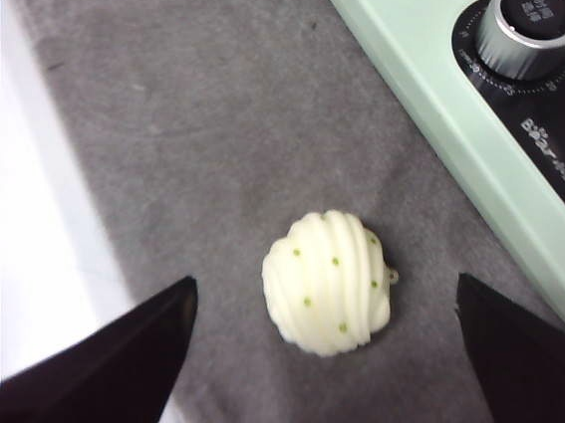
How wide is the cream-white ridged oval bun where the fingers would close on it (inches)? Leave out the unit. 1.9
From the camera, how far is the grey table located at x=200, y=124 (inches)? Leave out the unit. 9.0
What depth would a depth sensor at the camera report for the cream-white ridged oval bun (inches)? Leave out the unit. 6.4
